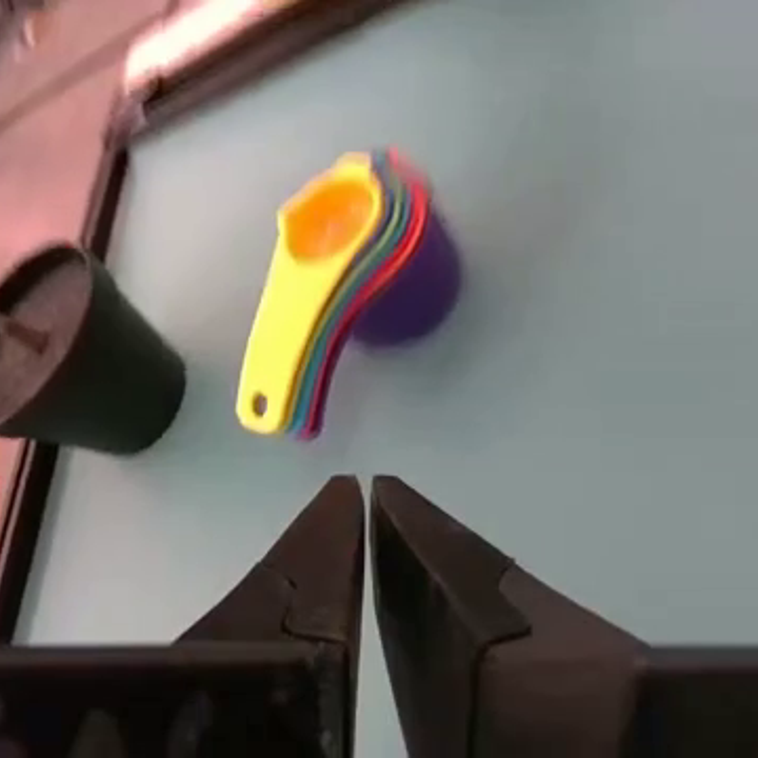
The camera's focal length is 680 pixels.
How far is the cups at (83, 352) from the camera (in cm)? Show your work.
True span ≈ 9.1 cm
Edge pixels: (37, 438), (117, 290)
Span in pixels = √((117 - 37)² + (438 - 290)²) = 168 px
Depth = focal length · true span / span in pixels = 680 · 9.1 / 168 = 36.8 cm
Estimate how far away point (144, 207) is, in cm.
55.2
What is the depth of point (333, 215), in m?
0.320
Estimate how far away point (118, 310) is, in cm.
37.7
